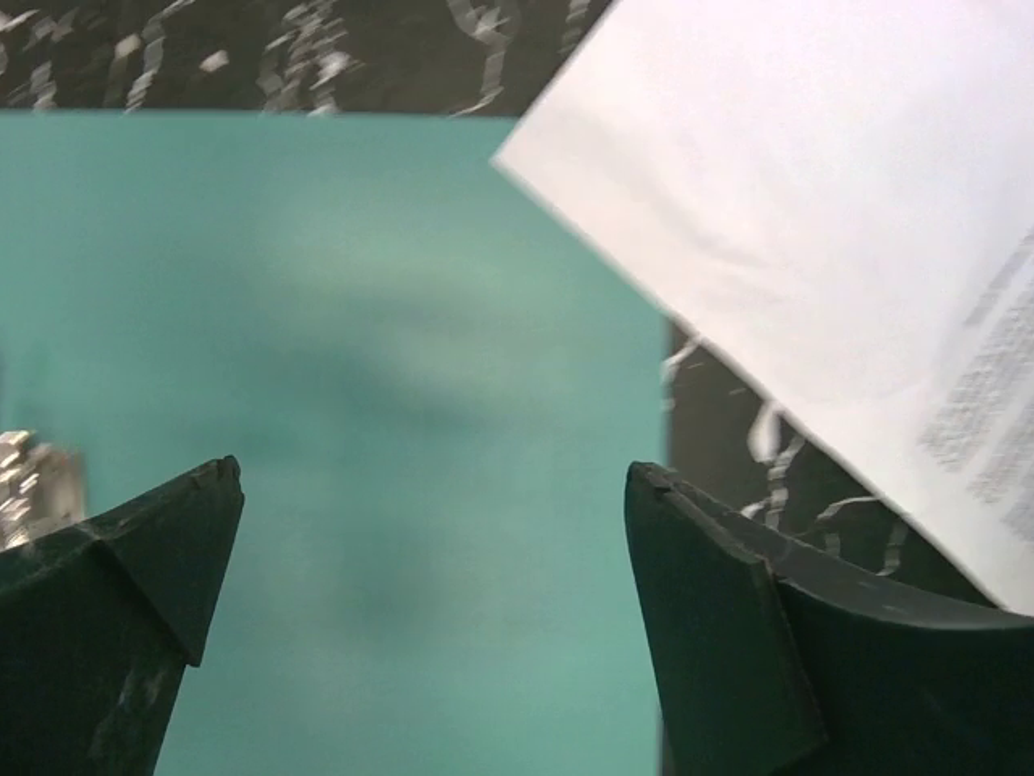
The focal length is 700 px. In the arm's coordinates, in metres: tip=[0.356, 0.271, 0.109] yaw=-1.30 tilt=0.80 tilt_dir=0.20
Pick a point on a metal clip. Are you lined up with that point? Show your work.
Metal clip: pixel (21, 476)
Where the gripper would land if lowered vertically: (417, 427)
Error right in the image ≈ -0.128 m
Error up in the image ≈ -0.014 m
Image right, in the arm's axes = (cos(yaw), sin(yaw)) = (cos(-1.30), sin(-1.30)) = (0.267, -0.964)
Image up, in the arm's axes = (-sin(yaw), cos(yaw)) = (0.964, 0.267)
Move = error right × image right + error up × image up = -0.128 × (0.267, -0.964) + (-0.014) × (0.964, 0.267) = (-0.048, 0.120) m
Goal = tip + move = (0.356, 0.271) + (-0.048, 0.120) = (0.308, 0.391) m
Length of the move = √((-0.048)² + 0.120²) = 0.129 m
Lined up (within 0.02 m)? 0.129 ≥ 0.02, so no
